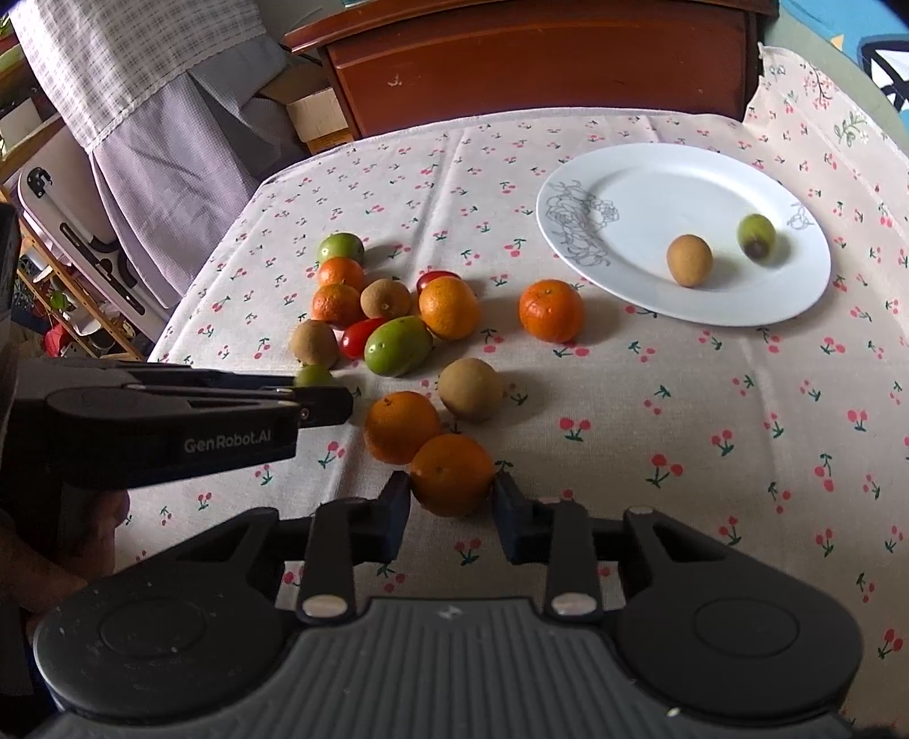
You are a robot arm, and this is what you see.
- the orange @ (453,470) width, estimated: 28 millimeters.
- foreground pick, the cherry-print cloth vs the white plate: The cherry-print cloth.
